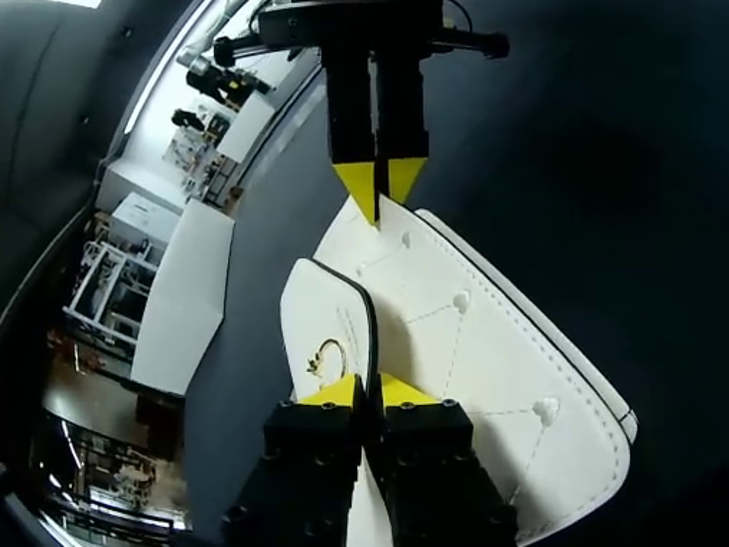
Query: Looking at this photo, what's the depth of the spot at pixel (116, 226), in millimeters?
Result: approximately 3627 millimeters
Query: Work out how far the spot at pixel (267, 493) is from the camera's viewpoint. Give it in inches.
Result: approximately 2.2 inches
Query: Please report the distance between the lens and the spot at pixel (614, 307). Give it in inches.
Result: approximately 3.9 inches
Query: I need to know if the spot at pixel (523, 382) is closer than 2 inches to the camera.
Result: no
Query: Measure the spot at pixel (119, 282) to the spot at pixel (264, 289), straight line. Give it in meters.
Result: approximately 4.097 meters
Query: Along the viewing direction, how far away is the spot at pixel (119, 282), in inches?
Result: approximately 120.8 inches
